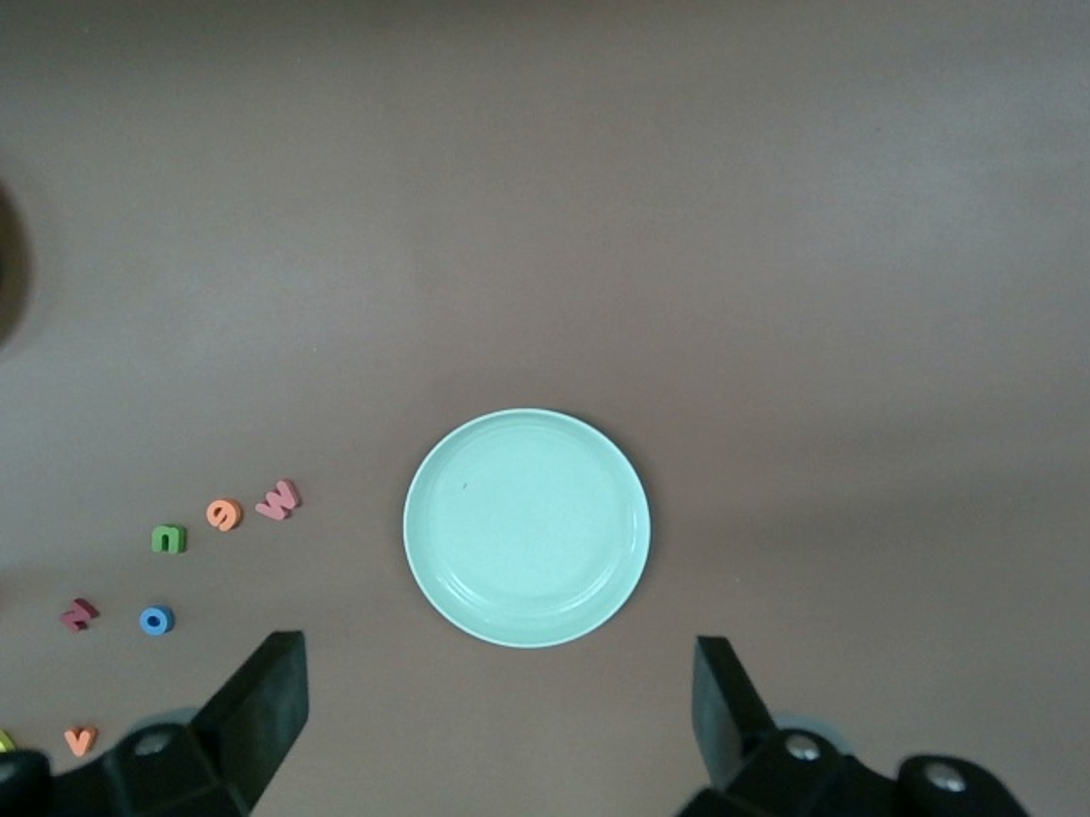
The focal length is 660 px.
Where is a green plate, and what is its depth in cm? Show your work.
Location: (527, 528)
Edge pixels: (402, 528), (651, 528)
Apparent size = 651 − 402 = 249 px
Physical size ≈ 20.0 cm
Distance = focal length × physical size ÷ apparent size = 660 × 20.0 ÷ 249 = 53.0 cm
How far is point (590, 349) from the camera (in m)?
0.534
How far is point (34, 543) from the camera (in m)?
0.572
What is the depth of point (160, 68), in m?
0.520
